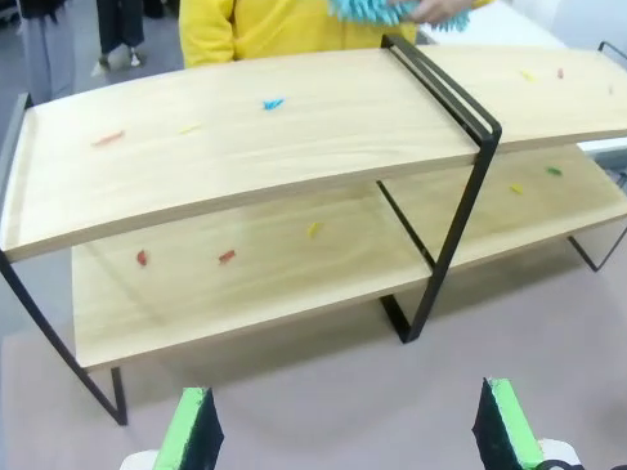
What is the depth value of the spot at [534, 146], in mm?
approximately 430 millimeters
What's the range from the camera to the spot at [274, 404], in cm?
approximately 55.2 centimeters
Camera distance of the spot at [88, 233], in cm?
approximately 30.6 centimeters
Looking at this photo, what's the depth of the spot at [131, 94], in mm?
approximately 423 millimeters
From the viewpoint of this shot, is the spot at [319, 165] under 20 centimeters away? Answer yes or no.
no
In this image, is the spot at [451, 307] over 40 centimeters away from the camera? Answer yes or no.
yes
